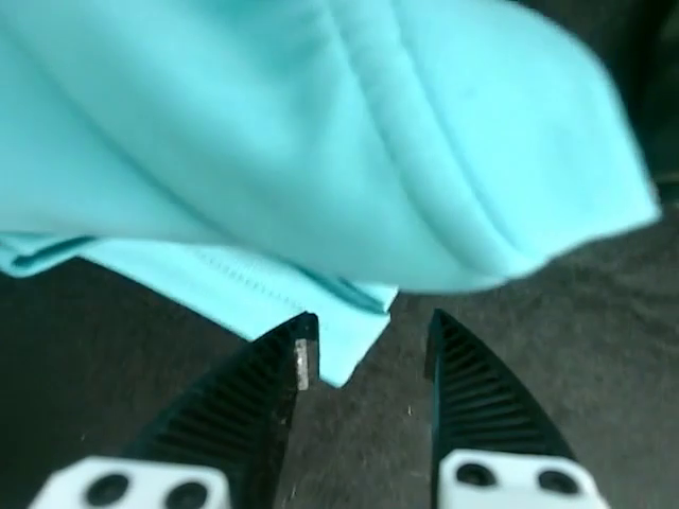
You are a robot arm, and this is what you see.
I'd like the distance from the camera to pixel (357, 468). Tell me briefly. 183 millimetres or so.
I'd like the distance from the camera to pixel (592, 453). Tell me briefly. About 180 millimetres from the camera.
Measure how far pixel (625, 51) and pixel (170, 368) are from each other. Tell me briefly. It's about 168 millimetres.
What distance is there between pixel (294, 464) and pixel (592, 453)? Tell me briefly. 112 millimetres or so.
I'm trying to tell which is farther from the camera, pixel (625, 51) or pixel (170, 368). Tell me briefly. Pixel (170, 368) is the more distant one.
